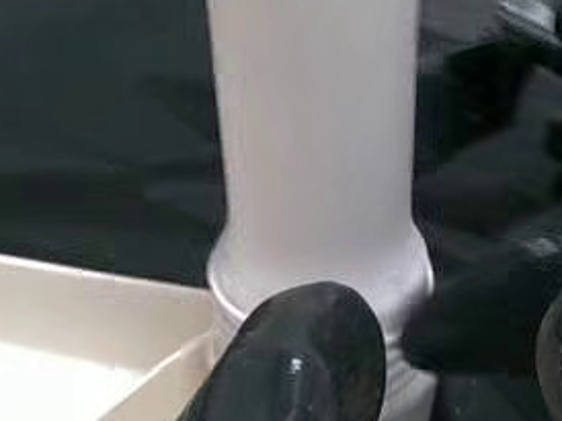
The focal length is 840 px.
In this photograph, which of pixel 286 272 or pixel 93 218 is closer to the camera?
pixel 286 272

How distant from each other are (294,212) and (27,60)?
9.87 inches

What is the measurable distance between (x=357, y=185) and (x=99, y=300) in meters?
0.098

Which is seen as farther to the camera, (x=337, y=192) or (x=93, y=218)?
(x=93, y=218)

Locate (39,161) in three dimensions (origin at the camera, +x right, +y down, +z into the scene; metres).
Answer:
(-0.086, -0.017, 0.319)

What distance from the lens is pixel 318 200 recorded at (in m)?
0.160

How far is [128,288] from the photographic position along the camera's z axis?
0.735ft

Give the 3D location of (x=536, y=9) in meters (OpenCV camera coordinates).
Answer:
(0.070, -0.055, 0.226)

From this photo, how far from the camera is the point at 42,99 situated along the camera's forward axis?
0.353m

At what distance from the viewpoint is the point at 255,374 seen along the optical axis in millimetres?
73

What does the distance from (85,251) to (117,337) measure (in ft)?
0.180

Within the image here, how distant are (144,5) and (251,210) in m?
0.275

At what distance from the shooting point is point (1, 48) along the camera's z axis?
15.22 inches

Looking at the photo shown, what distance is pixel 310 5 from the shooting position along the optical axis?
14.2cm

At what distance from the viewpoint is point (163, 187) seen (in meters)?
0.302

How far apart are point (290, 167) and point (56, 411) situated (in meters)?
0.105

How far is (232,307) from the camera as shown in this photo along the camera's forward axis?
179mm

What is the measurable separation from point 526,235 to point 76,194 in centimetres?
18.9

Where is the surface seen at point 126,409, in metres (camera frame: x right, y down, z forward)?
(-0.036, 0.047, 0.198)

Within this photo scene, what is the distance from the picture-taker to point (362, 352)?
3.47 inches
